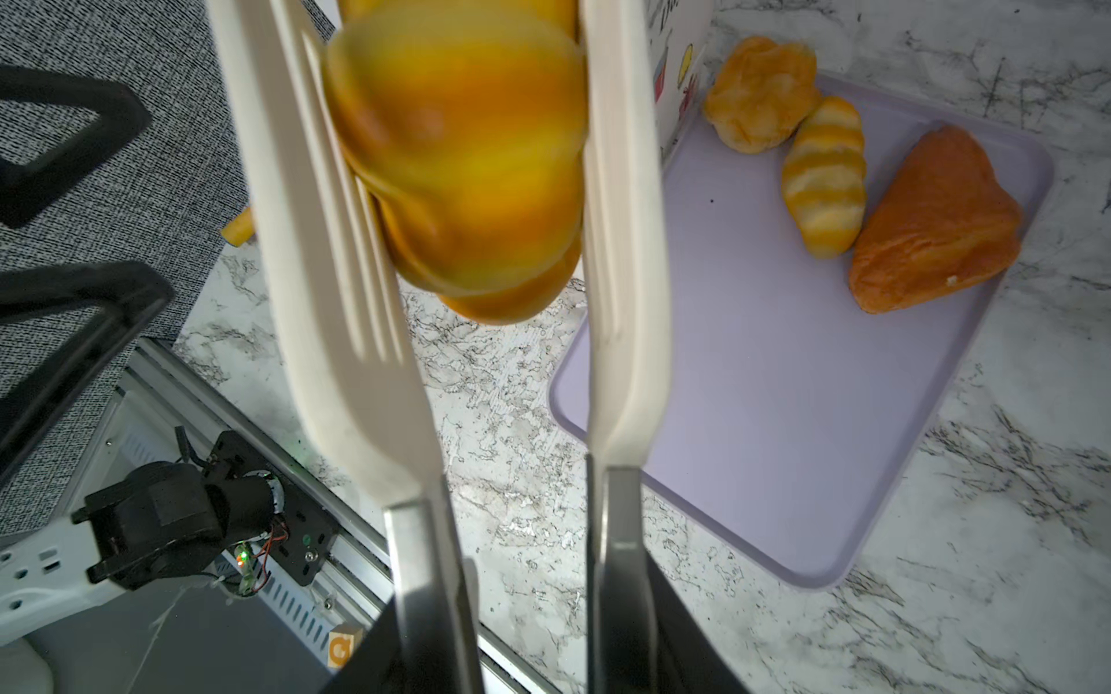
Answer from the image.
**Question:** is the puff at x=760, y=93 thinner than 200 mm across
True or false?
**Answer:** true

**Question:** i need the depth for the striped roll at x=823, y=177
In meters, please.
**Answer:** 0.311

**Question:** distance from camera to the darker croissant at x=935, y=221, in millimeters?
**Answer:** 280

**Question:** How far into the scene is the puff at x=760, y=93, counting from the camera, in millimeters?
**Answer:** 325

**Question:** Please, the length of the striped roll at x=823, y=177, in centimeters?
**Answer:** 12.8

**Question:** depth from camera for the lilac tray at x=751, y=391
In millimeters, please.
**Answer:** 333

